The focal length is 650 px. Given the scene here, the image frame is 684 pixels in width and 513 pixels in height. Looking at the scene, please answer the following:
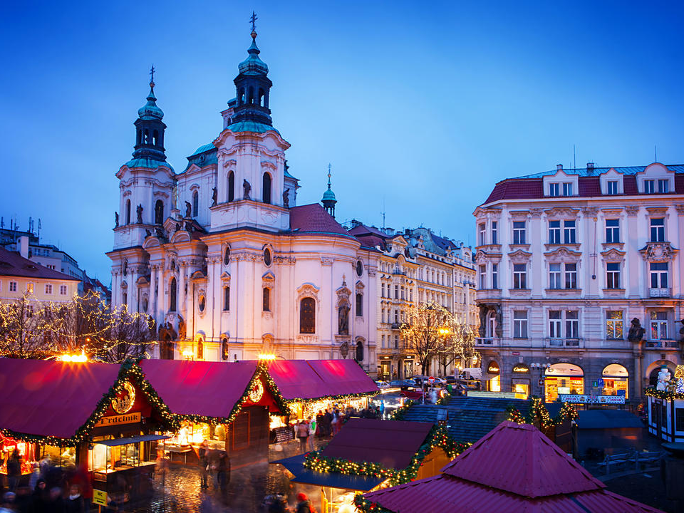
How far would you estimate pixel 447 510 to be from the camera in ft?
27.7

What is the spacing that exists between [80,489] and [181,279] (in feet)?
134

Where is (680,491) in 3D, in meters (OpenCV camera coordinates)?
(8.86, 6.14, 16.75)

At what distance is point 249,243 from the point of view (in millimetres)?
49902

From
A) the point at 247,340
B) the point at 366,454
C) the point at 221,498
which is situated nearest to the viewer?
the point at 366,454

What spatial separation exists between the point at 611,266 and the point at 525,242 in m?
5.08

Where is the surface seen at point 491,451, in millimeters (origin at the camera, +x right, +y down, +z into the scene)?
(2102, 2731, 9030)

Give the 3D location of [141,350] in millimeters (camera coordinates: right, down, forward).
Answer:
(-17140, 8012, 55696)

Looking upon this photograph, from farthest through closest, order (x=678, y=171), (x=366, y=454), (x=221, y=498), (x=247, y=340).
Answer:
(x=247, y=340) → (x=678, y=171) → (x=221, y=498) → (x=366, y=454)

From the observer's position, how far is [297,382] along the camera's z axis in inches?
1159

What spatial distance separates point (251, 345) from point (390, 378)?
18.6 m

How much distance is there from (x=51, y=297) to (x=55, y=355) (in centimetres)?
2711

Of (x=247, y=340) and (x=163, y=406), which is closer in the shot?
(x=163, y=406)

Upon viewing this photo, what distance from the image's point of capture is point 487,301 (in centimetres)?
3905

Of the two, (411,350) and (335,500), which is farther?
(411,350)

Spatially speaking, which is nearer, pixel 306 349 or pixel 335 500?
pixel 335 500

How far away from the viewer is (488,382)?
39.2 metres

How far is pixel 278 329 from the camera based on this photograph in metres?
51.1

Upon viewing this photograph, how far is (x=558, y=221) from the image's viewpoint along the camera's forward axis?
3822 centimetres

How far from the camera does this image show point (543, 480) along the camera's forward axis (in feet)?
26.9

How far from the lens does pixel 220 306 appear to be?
51106 millimetres

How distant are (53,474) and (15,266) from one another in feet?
185

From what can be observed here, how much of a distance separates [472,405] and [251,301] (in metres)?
30.7
